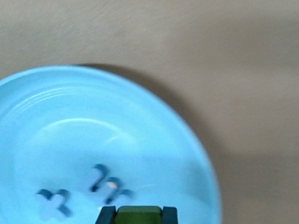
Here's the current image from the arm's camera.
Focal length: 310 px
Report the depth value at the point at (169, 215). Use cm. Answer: Close to 14.8 cm.
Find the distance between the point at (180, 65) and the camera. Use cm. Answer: Looks like 20.3 cm.
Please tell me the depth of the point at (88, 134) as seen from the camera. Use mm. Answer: Approximately 221 mm.
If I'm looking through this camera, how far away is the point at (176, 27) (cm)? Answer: Close to 19.8 cm.
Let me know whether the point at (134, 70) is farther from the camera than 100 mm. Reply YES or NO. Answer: YES
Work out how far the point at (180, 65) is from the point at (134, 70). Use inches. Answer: Around 1.2 in, point to point.
